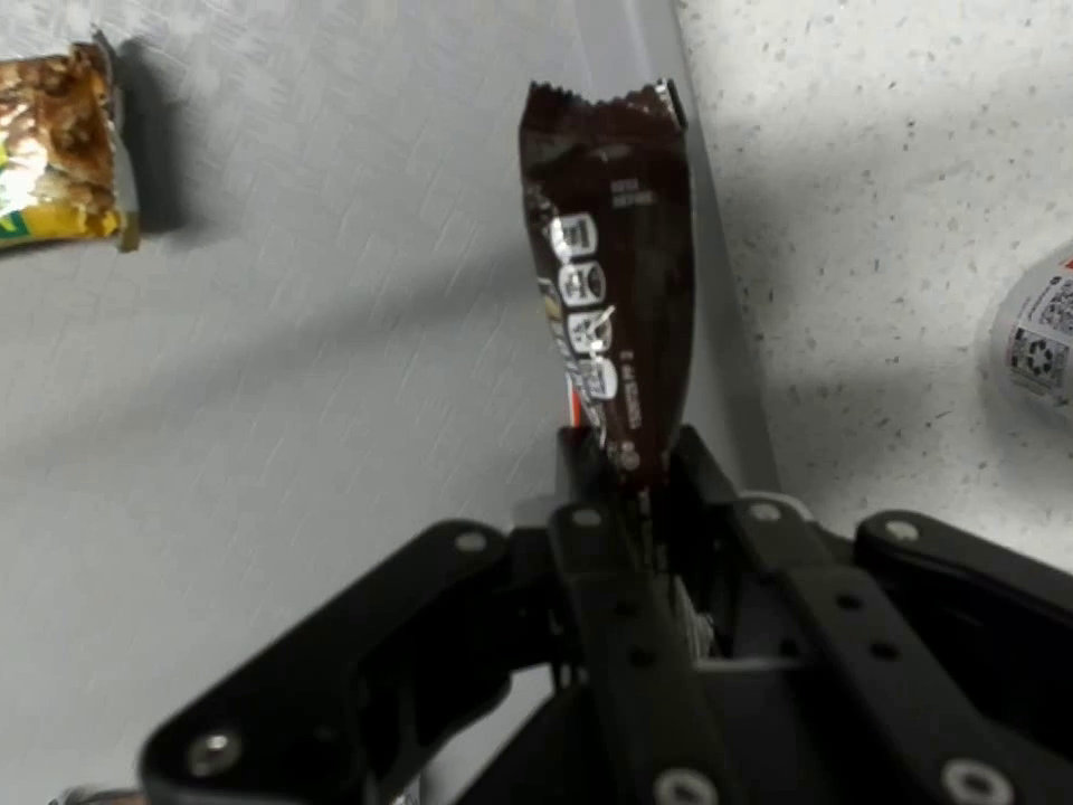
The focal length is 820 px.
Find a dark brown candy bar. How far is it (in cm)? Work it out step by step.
Pixel: (600, 149)
Opposite edges: (600, 103), (628, 491)
Apparent size = √((628 − 600)² + (491 − 103)²) = 389 px
Actual size ≈ 6.6 cm
Distance = focal length × actual size / apparent size = 820 × 6.6 / 389 = 13.9 cm
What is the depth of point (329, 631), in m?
0.100
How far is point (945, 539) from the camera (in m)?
0.118
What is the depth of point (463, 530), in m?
0.124
